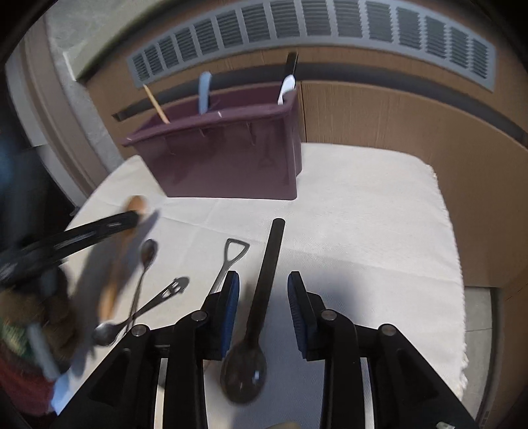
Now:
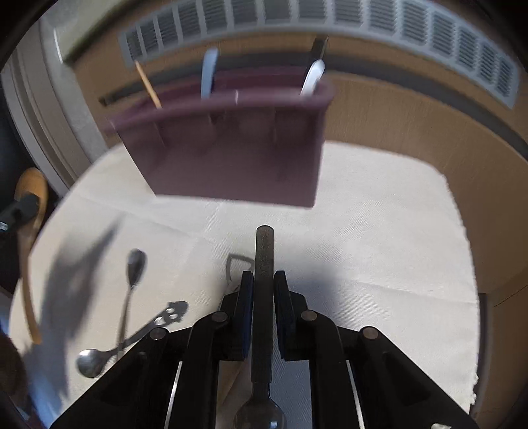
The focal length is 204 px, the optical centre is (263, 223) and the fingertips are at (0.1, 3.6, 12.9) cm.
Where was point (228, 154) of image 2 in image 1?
[220, 159]
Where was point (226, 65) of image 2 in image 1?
[221, 82]
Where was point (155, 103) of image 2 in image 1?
[162, 119]
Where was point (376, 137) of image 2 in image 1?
[359, 135]
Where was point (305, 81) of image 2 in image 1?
[280, 93]
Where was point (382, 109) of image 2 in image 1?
[361, 108]
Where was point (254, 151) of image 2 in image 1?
[240, 155]
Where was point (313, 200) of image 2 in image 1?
[295, 194]
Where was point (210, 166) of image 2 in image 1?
[208, 169]
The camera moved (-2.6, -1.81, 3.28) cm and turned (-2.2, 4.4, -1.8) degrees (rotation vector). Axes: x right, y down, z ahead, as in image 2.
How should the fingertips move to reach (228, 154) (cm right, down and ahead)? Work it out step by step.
In image 1: (220, 159)
Lens distortion: small
With the camera's turn undone = (220, 159) rotated by (2.2, -4.4, 1.8) degrees = (205, 147)
Parallax in x = 205 − 228 = -23 px
Pixels from centre = 205 − 263 = -58 px
Depth = (focal length × move right − pixels from centre × move ahead) / parallax = (204 × (-2.6) − (-58) × 3.28) / (-23) = (-530.4 − (-190.24)) / (-23) = -340.16 / (-23) = 14.8 cm
Right of the camera ≈ -2.7 cm
Down from the camera ≈ -5.3 cm
From the fingertips = (right, down, depth) − fingertips = (-2.7, -5.3, 14.8) − (0.1, 3.6, 12.9) = (-2.8, -8.9, 1.9) cm
Would closing now pinch that exact spot? no
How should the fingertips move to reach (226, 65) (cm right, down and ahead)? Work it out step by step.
In image 1: (221, 82)
Lens distortion: significant, but it mostly cancels in the depth
With the camera's turn undone = (221, 82) rotated by (2.2, -4.4, 1.8) degrees = (208, 66)
Parallax in x = 208 − 226 = -18 px
Pixels from centre = 208 − 263 = -55 px
Depth = (focal length × move right − pixels from centre × move ahead) / parallax = (204 × (-2.6) − (-55) × 3.28) / (-18) = (-530.4 − (-180.4)) / (-18) = -350 / (-18) = 19.4 cm
Right of the camera ≈ -4.6 cm
Down from the camera ≈ -19.8 cm
From the fingertips = (right, down, depth) − fingertips = (-4.6, -19.8, 19.4) − (0.1, 3.6, 12.9) = (-4.7, -23.4, 6.5) cm
Would closing now pinch that exact spot? no
